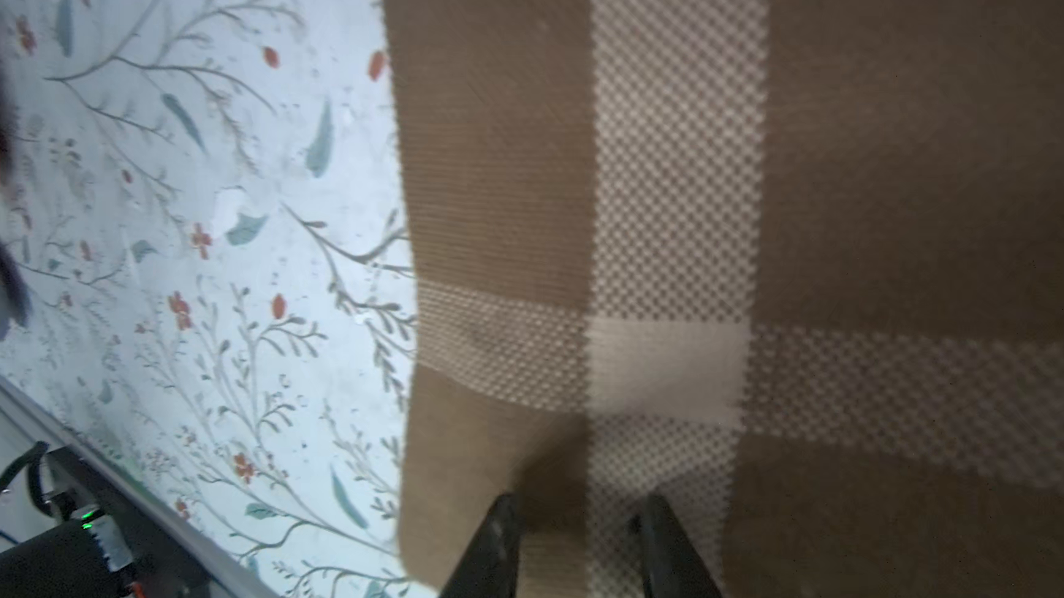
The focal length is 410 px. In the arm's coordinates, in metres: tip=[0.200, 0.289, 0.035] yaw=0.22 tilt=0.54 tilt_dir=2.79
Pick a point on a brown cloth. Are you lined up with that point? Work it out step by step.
Brown cloth: pixel (790, 168)
Spot straight below the gripper: (597, 499)
Gap right in the picture: about 0.037 m
Gap up in the picture: about 0.074 m
Picture right, in the arm's axes = (cos(yaw), sin(yaw)) = (cos(0.22), sin(0.22)) = (0.976, 0.218)
Picture up, in the arm's axes = (-sin(yaw), cos(yaw)) = (-0.218, 0.976)
Move = gap right * picture right + gap up * picture up = 0.037 * (0.976, 0.218) + 0.074 * (-0.218, 0.976) = (0.020, 0.080) m
Target = tip + move = (0.200, 0.289) + (0.020, 0.080) = (0.220, 0.369) m
Length of the move = sqrt(0.020^2 + 0.080^2) = 0.082 m
Lined up (within 0.02 m)? 0.082 >= 0.02, so no
